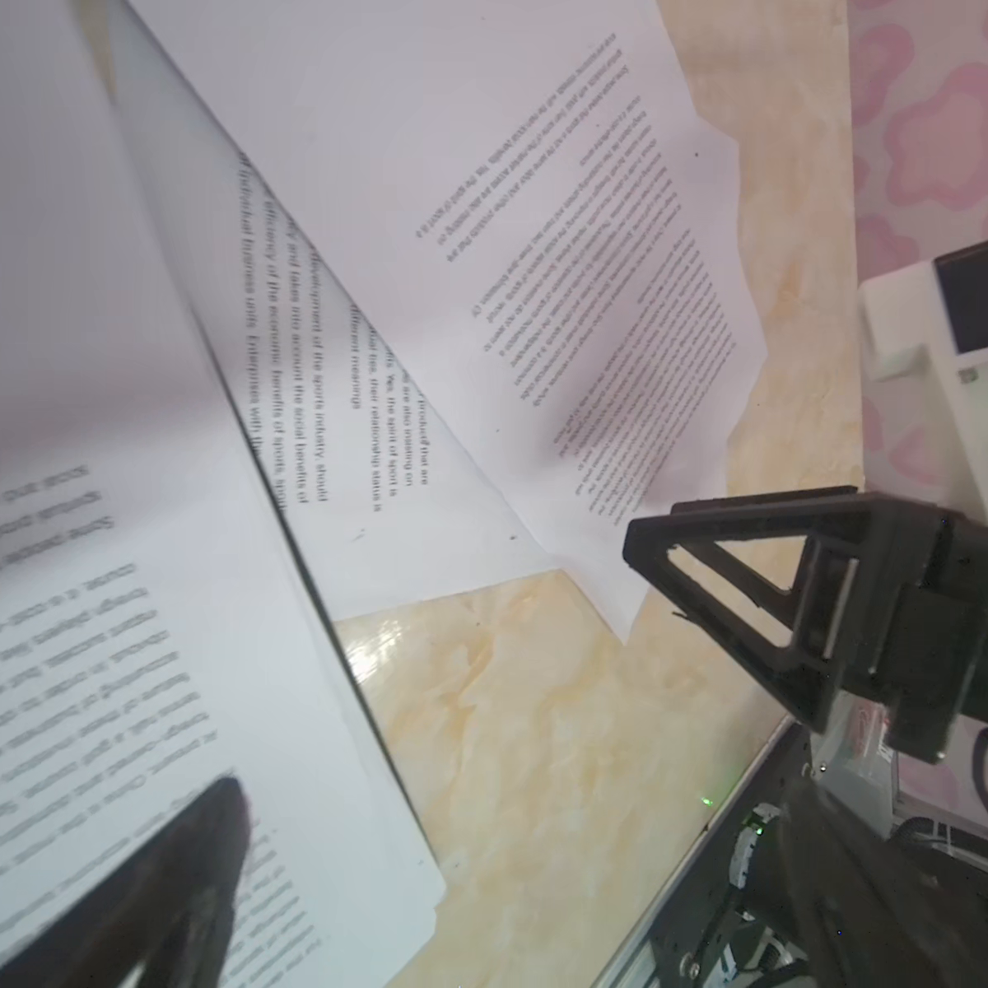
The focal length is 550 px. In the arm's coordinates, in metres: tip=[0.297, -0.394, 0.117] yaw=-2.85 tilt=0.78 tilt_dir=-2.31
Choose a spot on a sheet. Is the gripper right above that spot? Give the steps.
Sheet: pixel (476, 146)
Where the gripper would land: (288, 642)
Error right in the picture ≈ 0.073 m
Error up in the picture ≈ 0.158 m
Picture right, in the arm's axes = (cos(yaw), sin(yaw)) = (cos(-2.85), sin(-2.85)) = (-0.958, -0.287)
Picture up, in the arm's axes = (-sin(yaw), cos(yaw)) = (0.287, -0.958)
Move = error right × picture right + error up × picture up = 0.073 × (-0.958, -0.287) + 0.158 × (0.287, -0.958) = (-0.025, -0.172) m
New position = tip + move = (0.297, -0.394) + (-0.025, -0.172) = (0.272, -0.566) m
Length of the move = √((-0.025)² + (-0.172)²) = 0.174 m
Lined up (within 0.02 m)? 0.174 ≥ 0.02, so no
